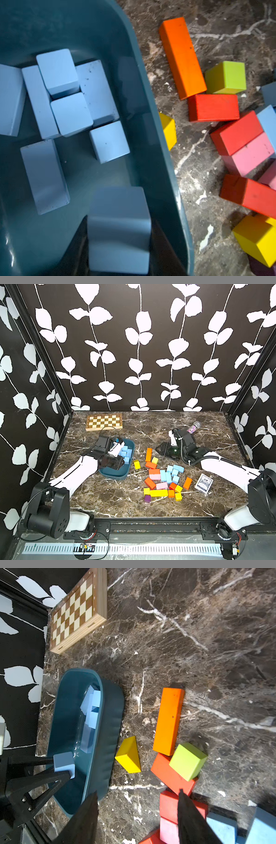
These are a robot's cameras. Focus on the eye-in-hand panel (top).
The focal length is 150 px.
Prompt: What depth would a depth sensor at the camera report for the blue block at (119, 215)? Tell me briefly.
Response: In this image, the depth of the blue block at (119, 215) is roughly 7.4cm.

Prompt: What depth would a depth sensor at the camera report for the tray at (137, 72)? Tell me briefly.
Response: In this image, the depth of the tray at (137, 72) is roughly 11.9cm.

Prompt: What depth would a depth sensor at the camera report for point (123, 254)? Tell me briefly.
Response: In this image, the depth of point (123, 254) is roughly 7.6cm.

